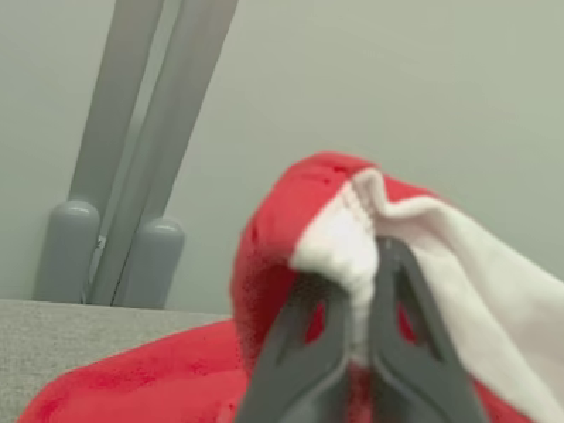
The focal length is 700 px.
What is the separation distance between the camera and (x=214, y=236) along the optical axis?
0.64 m

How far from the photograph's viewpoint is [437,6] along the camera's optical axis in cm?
56.6

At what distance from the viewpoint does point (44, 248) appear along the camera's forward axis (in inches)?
23.76

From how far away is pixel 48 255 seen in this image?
1.971 ft

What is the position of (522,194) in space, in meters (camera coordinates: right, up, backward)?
(0.258, 0.019, -0.717)

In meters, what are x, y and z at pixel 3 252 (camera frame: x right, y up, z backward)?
(-0.230, -0.034, -0.598)

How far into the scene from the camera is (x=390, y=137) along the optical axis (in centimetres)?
62.8

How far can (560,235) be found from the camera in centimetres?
77.3

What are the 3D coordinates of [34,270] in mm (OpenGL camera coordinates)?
(-211, -51, -617)

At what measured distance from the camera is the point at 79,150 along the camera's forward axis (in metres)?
0.57

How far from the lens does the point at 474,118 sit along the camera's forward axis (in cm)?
64.2

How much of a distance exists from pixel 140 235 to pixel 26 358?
0.35 metres

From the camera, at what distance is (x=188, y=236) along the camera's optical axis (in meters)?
0.63
